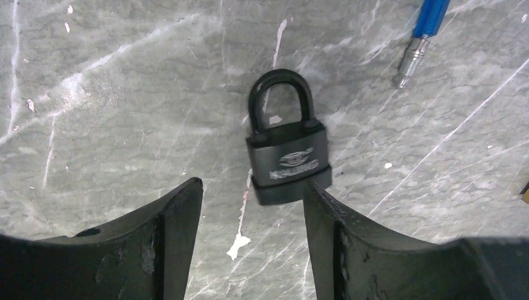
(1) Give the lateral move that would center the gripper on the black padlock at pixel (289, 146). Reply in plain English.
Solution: To line the gripper up with the black padlock at pixel (289, 146), it needs to move 0.8 inches right.
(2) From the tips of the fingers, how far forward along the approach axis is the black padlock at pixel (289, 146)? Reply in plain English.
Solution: Projected onto the approach axis, the distance from the fingertips to the black padlock at pixel (289, 146) comes to 1.1 inches.
